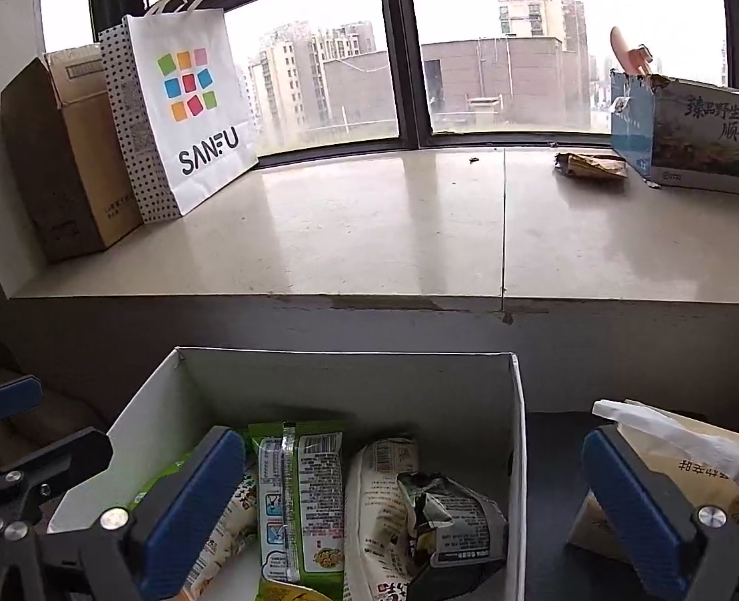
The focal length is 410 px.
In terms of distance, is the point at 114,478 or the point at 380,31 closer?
the point at 114,478

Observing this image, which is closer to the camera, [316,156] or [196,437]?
[196,437]

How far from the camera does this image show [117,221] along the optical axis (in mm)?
658

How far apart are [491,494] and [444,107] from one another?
0.733 meters

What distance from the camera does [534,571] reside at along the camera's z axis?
227mm

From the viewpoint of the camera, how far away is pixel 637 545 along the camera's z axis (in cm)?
6.5

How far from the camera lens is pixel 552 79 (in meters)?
0.665

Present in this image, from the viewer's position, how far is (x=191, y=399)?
35.4 centimetres

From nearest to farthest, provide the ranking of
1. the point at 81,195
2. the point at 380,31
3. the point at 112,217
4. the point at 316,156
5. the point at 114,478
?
1. the point at 114,478
2. the point at 81,195
3. the point at 112,217
4. the point at 380,31
5. the point at 316,156

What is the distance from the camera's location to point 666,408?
297 mm

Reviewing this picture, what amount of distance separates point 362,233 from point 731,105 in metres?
0.548

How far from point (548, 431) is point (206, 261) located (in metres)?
0.421

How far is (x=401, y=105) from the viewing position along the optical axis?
0.762 metres

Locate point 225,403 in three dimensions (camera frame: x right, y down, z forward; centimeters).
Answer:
(-13.5, 9.4, 35.8)

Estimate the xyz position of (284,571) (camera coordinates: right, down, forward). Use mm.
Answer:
(-67, 194, 245)

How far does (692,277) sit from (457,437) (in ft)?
0.811

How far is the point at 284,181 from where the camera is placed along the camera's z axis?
0.730m

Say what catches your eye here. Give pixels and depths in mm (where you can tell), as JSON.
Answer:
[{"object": "open white box", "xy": [350, 386], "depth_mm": 304}, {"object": "cream bag", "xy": [704, 473]}]
